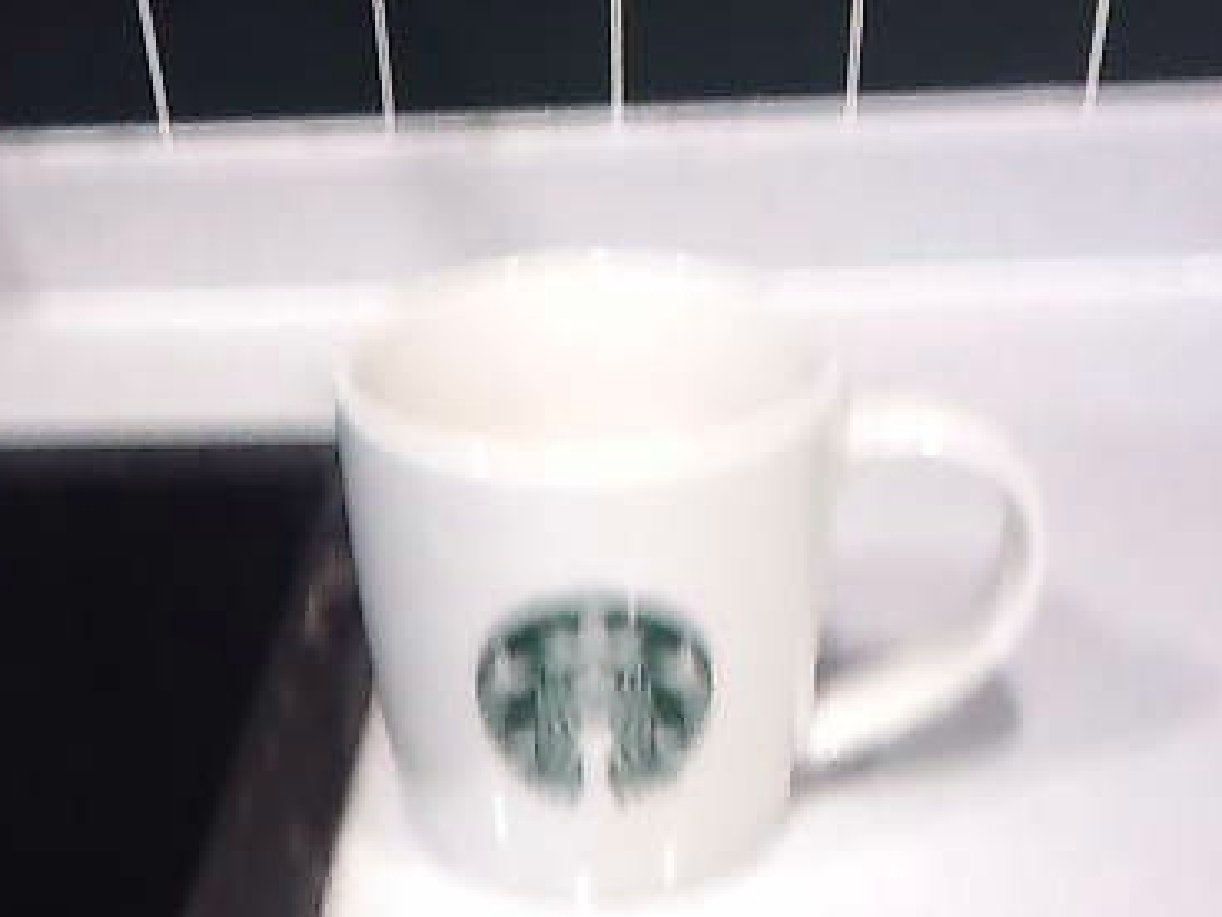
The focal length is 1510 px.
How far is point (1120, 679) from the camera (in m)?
0.33
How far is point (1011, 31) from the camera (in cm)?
48.7
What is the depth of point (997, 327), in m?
0.49
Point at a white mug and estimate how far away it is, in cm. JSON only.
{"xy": [576, 712], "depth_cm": 24.7}
